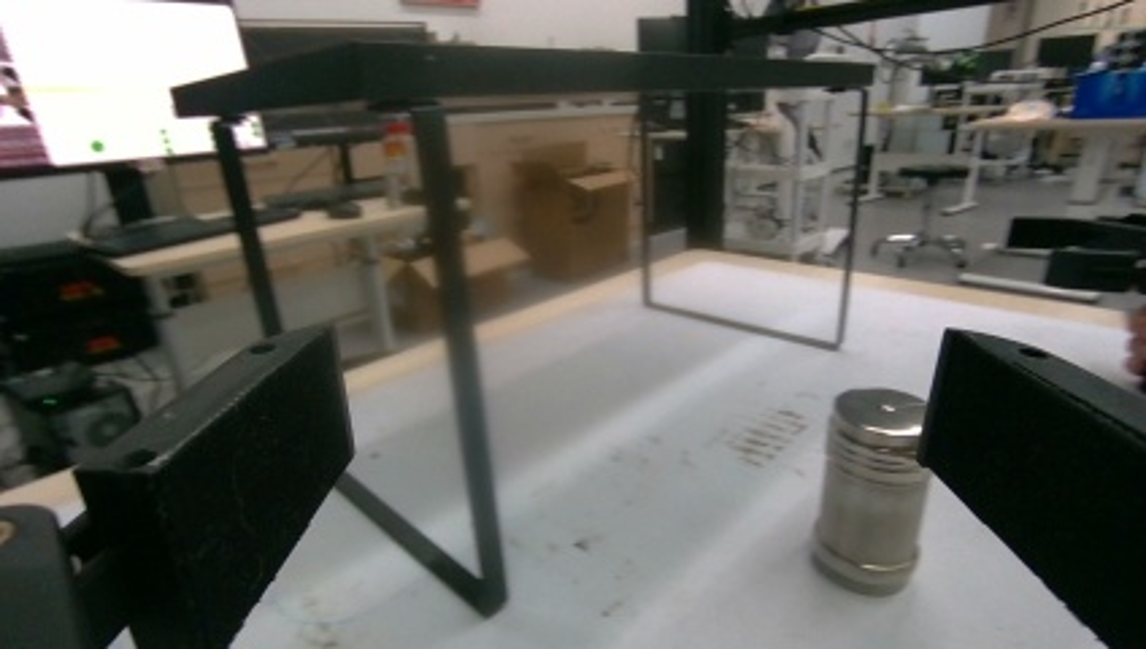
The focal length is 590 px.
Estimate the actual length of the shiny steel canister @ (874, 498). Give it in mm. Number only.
84

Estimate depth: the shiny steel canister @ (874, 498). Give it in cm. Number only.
22.9

